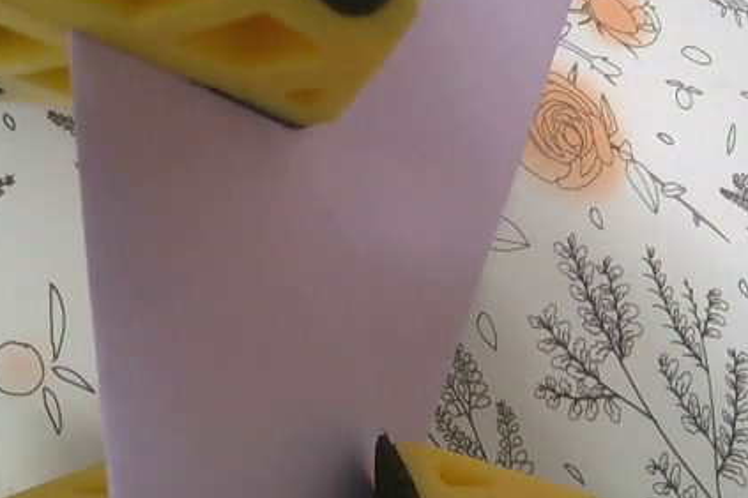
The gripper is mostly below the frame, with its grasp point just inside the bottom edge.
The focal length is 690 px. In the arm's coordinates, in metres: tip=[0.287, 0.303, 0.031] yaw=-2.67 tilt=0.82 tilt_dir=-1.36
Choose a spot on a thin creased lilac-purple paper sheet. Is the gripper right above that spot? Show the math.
Thin creased lilac-purple paper sheet: pixel (283, 276)
Where the gripper would land: (284, 477)
Error right in the image ≈ -0.004 m
Error up in the image ≈ 0.025 m
Image right, in the arm's axes = (cos(yaw), sin(yaw)) = (cos(-2.67), sin(-2.67)) = (-0.891, -0.454)
Image up, in the arm's axes = (-sin(yaw), cos(yaw)) = (0.454, -0.891)
Move = error right × image right + error up × image up = -0.004 × (-0.891, -0.454) + 0.025 × (0.454, -0.891) = (0.015, -0.020) m
New position = tip + move = (0.287, 0.303) + (0.015, -0.020) = (0.302, 0.283) m
Length of the move = √(0.015² + (-0.020)²) = 0.025 m
Lined up (within 0.02 m)? 0.025 ≥ 0.02, so no
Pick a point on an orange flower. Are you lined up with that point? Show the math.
Orange flower: pixel (572, 149)
Where the gripper would land: (284, 477)
Error right in the image ≈ 0.068 m
Error up in the image ≈ 0.064 m
Image right, in the arm's axes = (cos(yaw), sin(yaw)) = (cos(-2.67), sin(-2.67)) = (-0.891, -0.454)
Image up, in the arm's axes = (-sin(yaw), cos(yaw)) = (0.454, -0.891)
Move = error right × image right + error up × image up = 0.068 × (-0.891, -0.454) + 0.064 × (0.454, -0.891) = (-0.032, -0.088) m
New position = tip + move = (0.287, 0.303) + (-0.032, -0.088) = (0.255, 0.215) m
Length of the move = √((-0.032)² + (-0.088)²) = 0.094 m
Lined up (within 0.02 m)? 0.094 ≥ 0.02, so no
